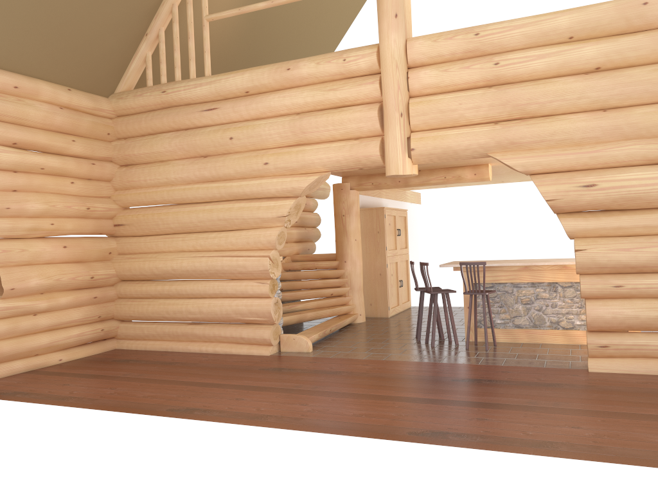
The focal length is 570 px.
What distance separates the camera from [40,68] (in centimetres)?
863

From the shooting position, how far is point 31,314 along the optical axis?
8556 mm

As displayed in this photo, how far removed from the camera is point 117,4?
896 centimetres

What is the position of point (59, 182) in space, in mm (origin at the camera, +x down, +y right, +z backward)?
(-1018, -4250, -8985)

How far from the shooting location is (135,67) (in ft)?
32.4

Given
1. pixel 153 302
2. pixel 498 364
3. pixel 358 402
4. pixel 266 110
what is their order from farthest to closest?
pixel 153 302, pixel 266 110, pixel 498 364, pixel 358 402

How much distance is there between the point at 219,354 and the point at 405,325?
12.8 ft

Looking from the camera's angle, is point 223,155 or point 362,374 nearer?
point 362,374

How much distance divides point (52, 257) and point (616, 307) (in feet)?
26.4

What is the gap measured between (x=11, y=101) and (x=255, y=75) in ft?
11.6

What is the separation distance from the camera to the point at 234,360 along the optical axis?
336 inches

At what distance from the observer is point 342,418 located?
18.2 ft

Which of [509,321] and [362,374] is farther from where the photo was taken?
[509,321]

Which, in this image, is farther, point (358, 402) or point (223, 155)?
point (223, 155)

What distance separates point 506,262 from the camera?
9241 millimetres

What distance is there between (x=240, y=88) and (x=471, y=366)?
17.8ft

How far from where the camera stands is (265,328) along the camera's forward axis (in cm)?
889

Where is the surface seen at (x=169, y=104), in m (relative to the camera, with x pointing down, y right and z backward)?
(-2.40, -2.69, -9.60)

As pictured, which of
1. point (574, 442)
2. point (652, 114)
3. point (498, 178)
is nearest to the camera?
point (574, 442)

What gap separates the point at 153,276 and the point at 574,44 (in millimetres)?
7224

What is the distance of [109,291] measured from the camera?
389 inches

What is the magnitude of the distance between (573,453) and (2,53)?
28.2ft

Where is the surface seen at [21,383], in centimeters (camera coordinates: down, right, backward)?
(183, -411, -762)
